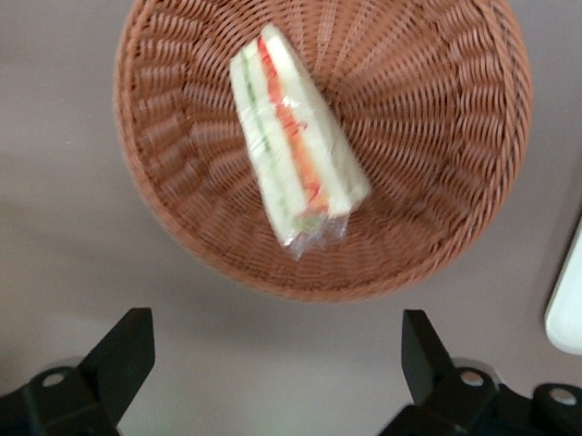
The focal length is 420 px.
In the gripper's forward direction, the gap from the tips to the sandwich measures 106 mm.
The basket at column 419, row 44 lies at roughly 308 mm from the camera.
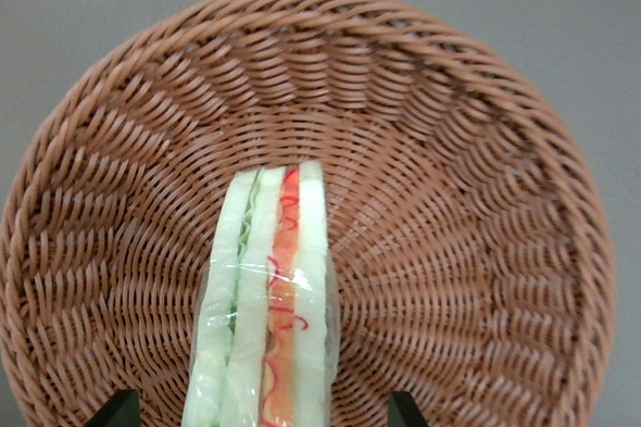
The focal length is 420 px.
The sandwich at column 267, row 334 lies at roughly 158 mm from the camera.
